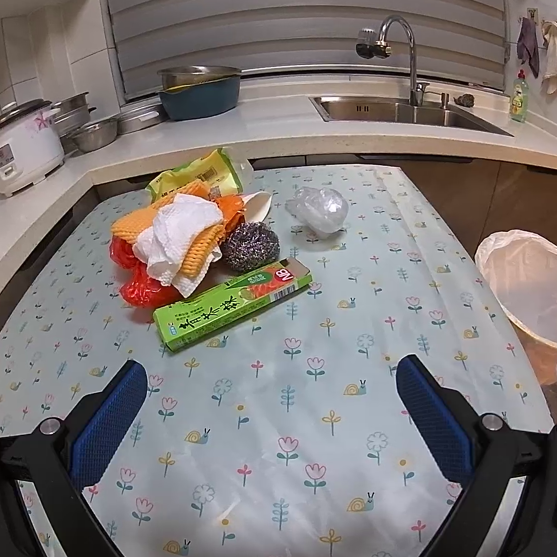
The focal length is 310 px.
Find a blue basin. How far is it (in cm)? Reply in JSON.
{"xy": [200, 92], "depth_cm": 77.0}
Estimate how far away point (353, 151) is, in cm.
58.2
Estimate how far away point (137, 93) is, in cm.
102.2
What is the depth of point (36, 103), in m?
0.56
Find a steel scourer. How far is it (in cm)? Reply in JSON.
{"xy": [251, 246], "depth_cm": 35.0}
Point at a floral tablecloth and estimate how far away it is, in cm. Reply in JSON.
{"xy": [268, 444], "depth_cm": 20.8}
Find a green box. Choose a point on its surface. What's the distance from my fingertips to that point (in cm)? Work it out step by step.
Where the fingertips would meet: pixel (268, 349), depth ≈ 13.1 cm
Green box: pixel (233, 303), depth ≈ 30.0 cm
Forward = object depth - fingertip depth = 30.0 - 13.1 = 16.9 cm
Right of the fingertips ≈ -3.5 cm
Down from the fingertips ≈ -0.2 cm
Distance = √(forward² + right² + down²) = √(16.9² + (-3.5)² + (-0.2)²) = 17.3 cm
